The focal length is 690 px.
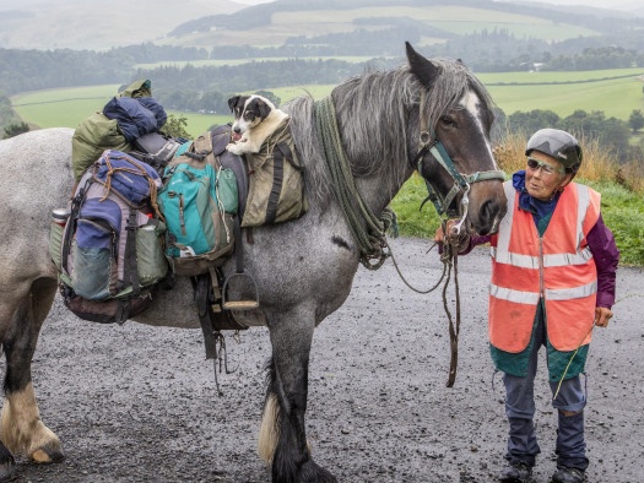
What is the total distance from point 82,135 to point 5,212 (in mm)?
607

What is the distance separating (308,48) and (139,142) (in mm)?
49818

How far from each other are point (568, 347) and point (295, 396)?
1.41 metres

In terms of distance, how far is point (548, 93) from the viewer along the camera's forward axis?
3212 cm

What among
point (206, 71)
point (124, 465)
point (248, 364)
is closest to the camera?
point (124, 465)

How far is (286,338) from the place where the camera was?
3.41 metres

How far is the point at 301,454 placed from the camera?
11.6 feet

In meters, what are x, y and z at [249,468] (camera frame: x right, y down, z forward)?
(-0.41, 1.30, 3.89)

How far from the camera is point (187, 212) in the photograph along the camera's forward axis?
3.19m

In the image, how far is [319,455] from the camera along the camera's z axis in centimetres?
407

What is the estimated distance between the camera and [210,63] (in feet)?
139

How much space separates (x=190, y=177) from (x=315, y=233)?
663 millimetres

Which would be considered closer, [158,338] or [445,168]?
[445,168]

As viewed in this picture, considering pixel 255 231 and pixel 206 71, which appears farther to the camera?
pixel 206 71

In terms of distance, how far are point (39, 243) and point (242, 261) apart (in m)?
1.12

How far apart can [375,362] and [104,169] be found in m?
3.12

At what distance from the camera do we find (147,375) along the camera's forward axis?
17.0ft

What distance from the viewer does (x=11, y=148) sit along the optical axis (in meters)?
3.67

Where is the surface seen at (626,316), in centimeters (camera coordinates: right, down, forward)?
(294, 73, 695)

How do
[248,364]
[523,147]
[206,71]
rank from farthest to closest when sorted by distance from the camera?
[206,71] > [523,147] > [248,364]

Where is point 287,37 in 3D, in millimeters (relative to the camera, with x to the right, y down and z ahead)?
(-3022, -17728, 59991)

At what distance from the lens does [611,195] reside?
1115 centimetres

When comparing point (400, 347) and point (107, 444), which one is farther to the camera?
point (400, 347)
